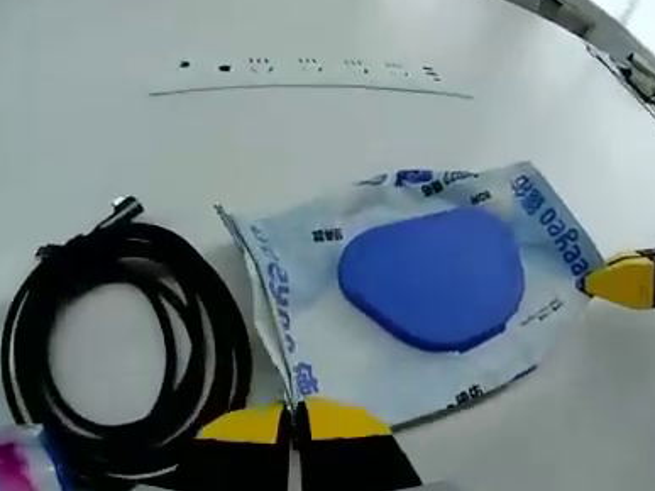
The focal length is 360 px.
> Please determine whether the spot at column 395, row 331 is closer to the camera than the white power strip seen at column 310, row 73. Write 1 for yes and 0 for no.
1
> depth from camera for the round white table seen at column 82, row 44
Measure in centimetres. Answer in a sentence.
The round white table seen at column 82, row 44 lies at roughly 24.4 centimetres from the camera.
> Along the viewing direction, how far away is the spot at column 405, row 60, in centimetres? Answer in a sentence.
The spot at column 405, row 60 appears at a camera distance of 31.9 centimetres.
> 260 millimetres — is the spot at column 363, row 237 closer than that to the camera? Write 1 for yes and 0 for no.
1
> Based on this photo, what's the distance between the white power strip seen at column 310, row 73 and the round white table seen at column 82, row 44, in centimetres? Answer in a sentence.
Going straight from the white power strip seen at column 310, row 73 to the round white table seen at column 82, row 44 covers 22.8 centimetres.
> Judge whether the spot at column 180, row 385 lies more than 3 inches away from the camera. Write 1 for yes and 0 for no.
1
